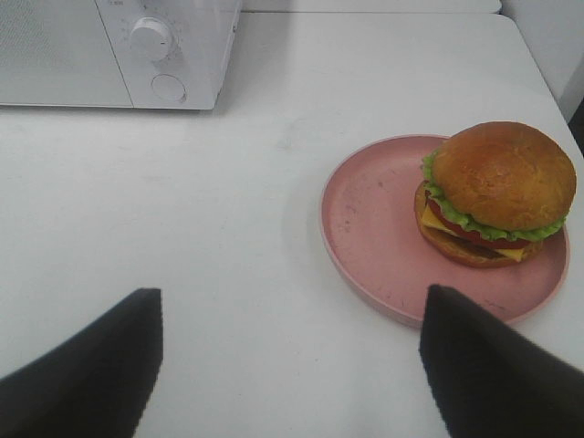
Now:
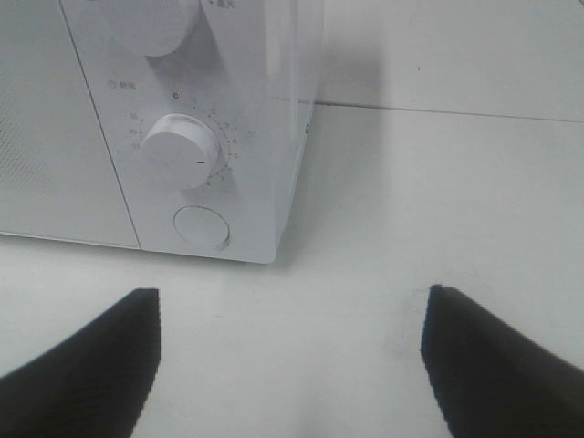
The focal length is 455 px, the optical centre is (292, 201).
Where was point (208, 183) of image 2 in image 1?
[169, 58]
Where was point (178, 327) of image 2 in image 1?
[162, 146]
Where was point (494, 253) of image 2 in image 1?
[347, 97]
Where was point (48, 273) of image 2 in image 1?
[80, 126]
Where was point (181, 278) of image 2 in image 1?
[160, 123]
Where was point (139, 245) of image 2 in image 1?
[132, 105]
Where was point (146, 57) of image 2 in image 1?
out of view
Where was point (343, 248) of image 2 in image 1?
[258, 101]
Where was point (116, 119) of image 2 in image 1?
[113, 22]
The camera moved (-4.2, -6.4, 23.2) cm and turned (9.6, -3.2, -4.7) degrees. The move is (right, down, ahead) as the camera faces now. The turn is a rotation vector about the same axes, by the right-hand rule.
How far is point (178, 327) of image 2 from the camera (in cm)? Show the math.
Same point in image 1: (162, 146)
Lens distortion: small
Without the rotation = (162, 146) rotated by (-9.6, 3.2, 4.7) degrees = (192, 213)
Shift in y = 213 − 327 = -114 px
Pixels from centre = 213 − 201 = 12 px
Depth = (focal length × move down − pixels from centre × move ahead) / shift = (455 × (-6.4) − 12 × 23.2) / (-114) = (-2912 − 278.4) / (-114) = -3190.4 / (-114) = 28.0 cm
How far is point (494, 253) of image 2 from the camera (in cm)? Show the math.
Same point in image 1: (347, 97)
Lens distortion: small
Without the rotation = (347, 97) rotated by (-9.6, 3.2, 4.7) degrees = (377, 180)
Shift in x = 377 − 494 = -117 px
Pixels from centre = 377 − 292 = 85 px
Depth = (focal length × move right − pixels from centre × move ahead) / shift = (455 × (-4.2) − 85 × 23.2) / (-117) = (-1911 − 1972) / (-117) = -3883 / (-117) = 33.2 cm
